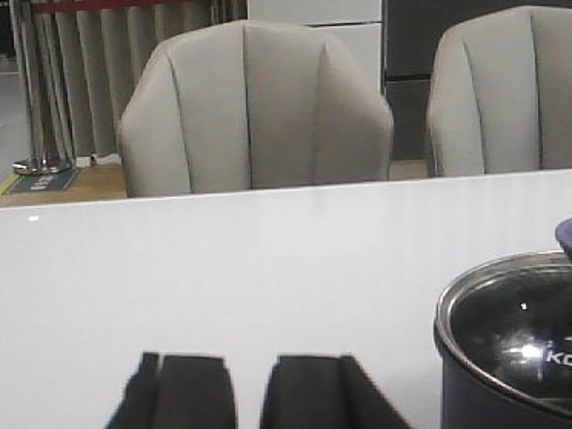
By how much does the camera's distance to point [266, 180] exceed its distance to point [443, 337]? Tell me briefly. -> Around 105.4 centimetres deeper.
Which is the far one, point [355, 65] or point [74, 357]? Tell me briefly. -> Point [355, 65] is further away.
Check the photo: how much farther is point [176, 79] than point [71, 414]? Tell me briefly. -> 88.1 centimetres, approximately.
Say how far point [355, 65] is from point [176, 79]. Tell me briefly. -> Roughly 32.6 centimetres.
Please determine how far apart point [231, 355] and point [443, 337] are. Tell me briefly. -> Around 21.9 centimetres.
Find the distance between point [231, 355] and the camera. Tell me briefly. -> Depth: 55.0 centimetres.
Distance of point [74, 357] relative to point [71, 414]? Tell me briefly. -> Somewhere around 7.7 centimetres.
